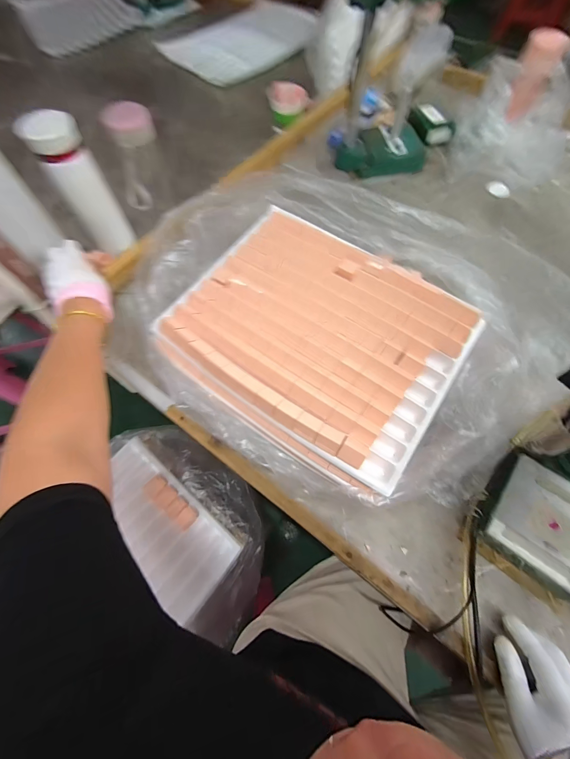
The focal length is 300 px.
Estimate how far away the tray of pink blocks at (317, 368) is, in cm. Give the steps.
Endpoints: (199, 277), (437, 412)
True size ≈ 40.3 cm
Size in pixels = √((437 - 199)² + (412 - 277)²) = 274 px
Depth = focal length · true size / size in pixels = 300 · 40.3 / 274 = 44.1 cm
